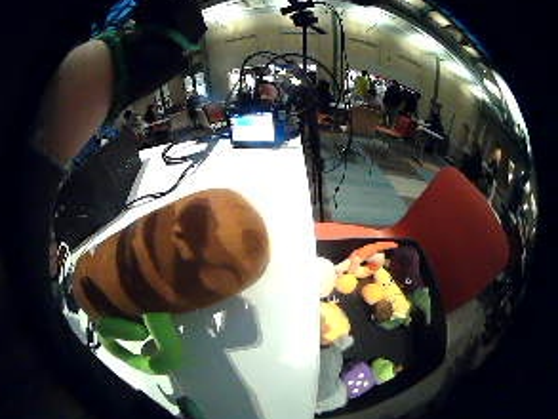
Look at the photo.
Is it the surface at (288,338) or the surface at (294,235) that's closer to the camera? The surface at (288,338), it seems.
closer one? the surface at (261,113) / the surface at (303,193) The closer one is the surface at (303,193).
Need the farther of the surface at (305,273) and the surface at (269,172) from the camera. The surface at (269,172) lies farther out.
